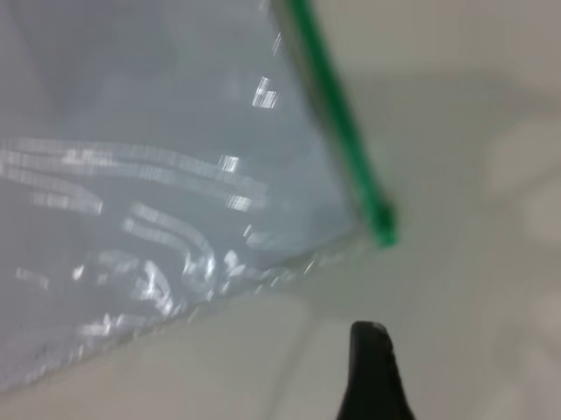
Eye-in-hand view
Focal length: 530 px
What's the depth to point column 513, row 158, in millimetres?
261mm

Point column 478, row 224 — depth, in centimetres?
26.7cm

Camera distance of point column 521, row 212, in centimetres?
26.6cm

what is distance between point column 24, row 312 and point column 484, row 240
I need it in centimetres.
23.7cm

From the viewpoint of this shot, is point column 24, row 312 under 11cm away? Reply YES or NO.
NO

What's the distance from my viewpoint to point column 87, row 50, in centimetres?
25.3cm

